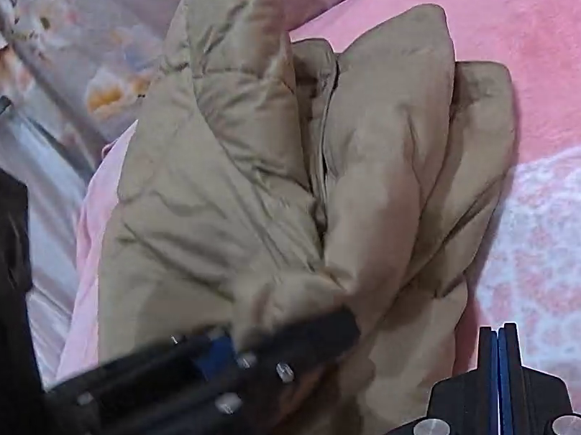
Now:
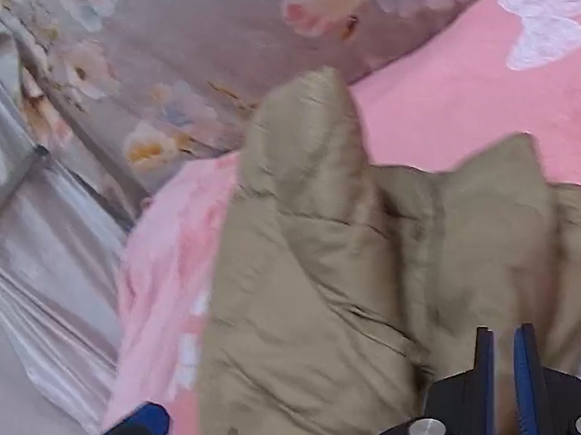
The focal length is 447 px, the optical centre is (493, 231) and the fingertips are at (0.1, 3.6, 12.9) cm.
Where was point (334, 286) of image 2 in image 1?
[239, 139]
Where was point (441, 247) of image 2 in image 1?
[335, 96]
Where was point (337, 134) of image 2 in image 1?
out of view
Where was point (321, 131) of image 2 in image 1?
out of view
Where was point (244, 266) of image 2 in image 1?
[155, 138]
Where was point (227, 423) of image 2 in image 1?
[129, 304]
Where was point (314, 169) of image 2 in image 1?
[230, 24]
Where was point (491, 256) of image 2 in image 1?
[381, 97]
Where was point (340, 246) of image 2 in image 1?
[248, 98]
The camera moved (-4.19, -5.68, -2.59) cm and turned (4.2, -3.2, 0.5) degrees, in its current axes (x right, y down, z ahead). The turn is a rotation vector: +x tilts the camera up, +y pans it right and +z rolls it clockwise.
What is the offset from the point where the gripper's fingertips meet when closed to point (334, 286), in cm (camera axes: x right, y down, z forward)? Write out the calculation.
Match in image 1: (239, 139)
Lens distortion: too large to triangulate
Depth by eye ~ 20.6 cm
Right of the camera ~ -7.7 cm
Down from the camera ~ 2.7 cm
From the fingertips = (right, down, depth) - fingertips = (-7.7, 2.7, 20.6) - (0.1, 3.6, 12.9) = (-7.8, -0.9, 7.7) cm
If I closed now, would that point be between the fingertips? no
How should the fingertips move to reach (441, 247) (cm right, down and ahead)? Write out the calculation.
Match in image 1: (335, 96)
Lens distortion: too large to triangulate
Depth by eye ~ 23.5 cm
Right of the camera = (x - centre x) * depth / focal length = (441 - 493) * 23.5 / 447 = -2.7 cm
Down from the camera = (y - centre y) * depth / focal length = (247 - 231) * 23.5 / 447 = 0.8 cm
From the fingertips = (right, down, depth) - fingertips = (-2.7, 0.8, 23.5) - (0.1, 3.6, 12.9) = (-2.8, -2.8, 10.6) cm
If I closed now, would that point be between the fingertips? no
